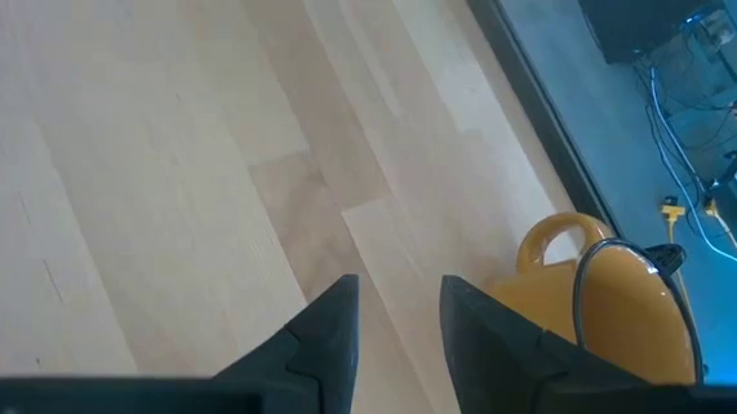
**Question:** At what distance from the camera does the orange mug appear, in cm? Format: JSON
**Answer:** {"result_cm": 27.5}

